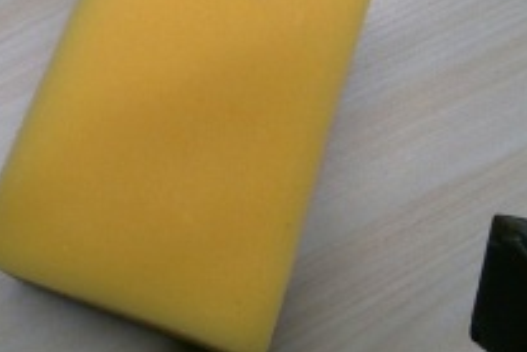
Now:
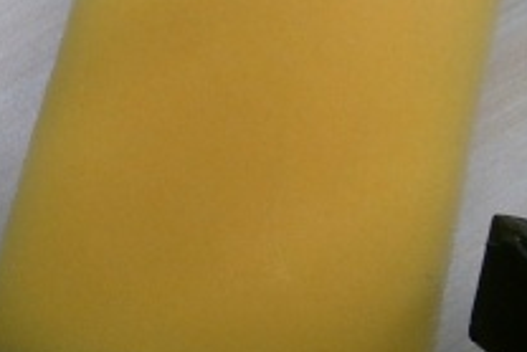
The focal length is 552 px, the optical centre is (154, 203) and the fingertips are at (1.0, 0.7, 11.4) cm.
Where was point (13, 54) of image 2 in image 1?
[28, 72]
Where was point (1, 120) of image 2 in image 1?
[12, 119]
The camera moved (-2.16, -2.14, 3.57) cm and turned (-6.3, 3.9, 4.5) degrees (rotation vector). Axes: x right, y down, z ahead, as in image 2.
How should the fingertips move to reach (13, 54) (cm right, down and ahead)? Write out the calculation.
In image 1: (28, 72)
Lens distortion: small
Corrected for the turn = (28, 72) rotated by (6.3, -3.9, -4.5) degrees = (-30, 15)
Shift in x = -30 - 13 = -43 px
Pixels from centre = -30 - 154 = -184 px
Depth = (focal length * move right - pixels from centre * move ahead) / shift = (552 * (-2.16) - (-184) * 3.57) / (-43) = (-1192.32 - (-656.88)) / (-43) = -535.44 / (-43) = 12.5 cm
Right of the camera = (x - centre x) * depth / focal length = (13 - 154) * 12.5 / 552 = -3.2 cm
Down from the camera = (y - centre y) * depth / focal length = (54 - 203) * 12.5 / 552 = -3.4 cm
From the fingertips = (right, down, depth) - fingertips = (-3.2, -3.4, 12.5) - (1.0, 0.7, 11.4) = (-4.2, -4.1, 1.1) cm
Would closing now pinch that exact spot? no
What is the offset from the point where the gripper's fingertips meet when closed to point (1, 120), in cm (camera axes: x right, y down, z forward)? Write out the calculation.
In image 1: (12, 119)
Lens distortion: small
Corrected for the turn = (12, 119) rotated by (6.3, -3.9, -4.5) degrees = (-41, 67)
Shift in y = 67 - 120 = -53 px
Pixels from centre = 67 - 203 = -136 px
Depth = (focal length * move down - pixels from centre * move ahead) / shift = (552 * (-2.14) - (-136) * 3.57) / (-53) = (-1181.28 - (-485.52)) / (-53) = -695.76 / (-53) = 13.1 cm
Right of the camera = (x - centre x) * depth / focal length = (1 - 154) * 13.1 / 552 = -3.6 cm
Down from the camera = (y - centre y) * depth / focal length = (120 - 203) * 13.1 / 552 = -2.0 cm
From the fingertips = (right, down, depth) - fingertips = (-3.6, -2.0, 13.1) - (1.0, 0.7, 11.4) = (-4.6, -2.7, 1.7) cm
Would closing now pinch that exact spot? no
